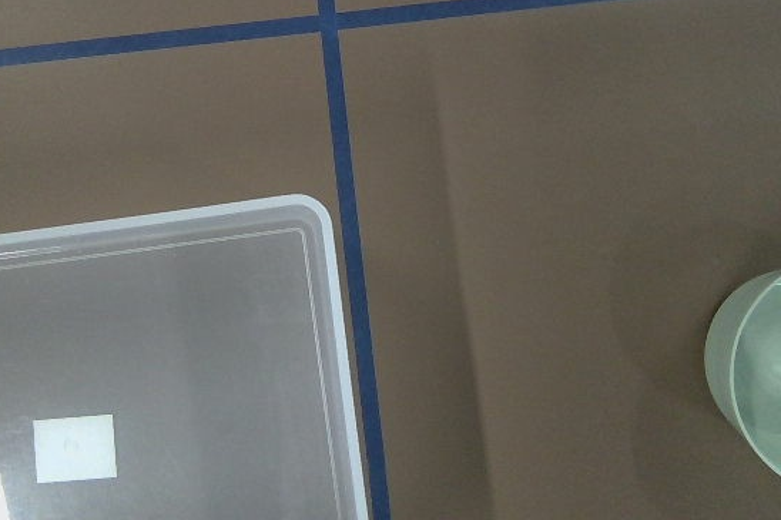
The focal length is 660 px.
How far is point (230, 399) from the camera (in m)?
0.372
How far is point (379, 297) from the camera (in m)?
0.375
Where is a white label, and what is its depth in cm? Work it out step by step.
Position in the image: (76, 448)
Edges: (34, 452), (115, 445)
Apparent size = √((115 − 34)² + (452 − 445)²) = 81 px
Physical size ≈ 4.6 cm
Distance from the camera = focal length × physical size / apparent size = 660 × 4.6 / 81 = 37.5 cm
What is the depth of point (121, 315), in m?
0.374
